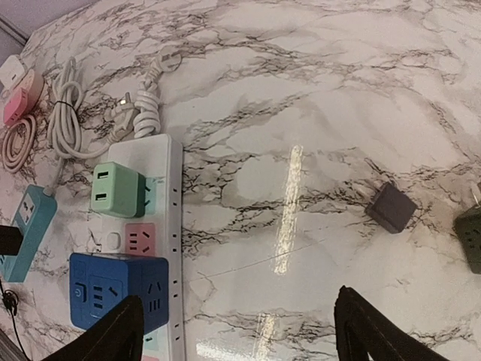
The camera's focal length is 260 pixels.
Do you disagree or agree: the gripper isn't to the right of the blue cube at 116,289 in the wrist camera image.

Disagree.

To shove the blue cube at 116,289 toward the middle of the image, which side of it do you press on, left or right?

Left.

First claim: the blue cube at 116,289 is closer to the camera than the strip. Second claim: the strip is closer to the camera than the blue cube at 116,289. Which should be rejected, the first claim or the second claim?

The second claim.

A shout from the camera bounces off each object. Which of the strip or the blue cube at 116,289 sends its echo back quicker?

The blue cube.

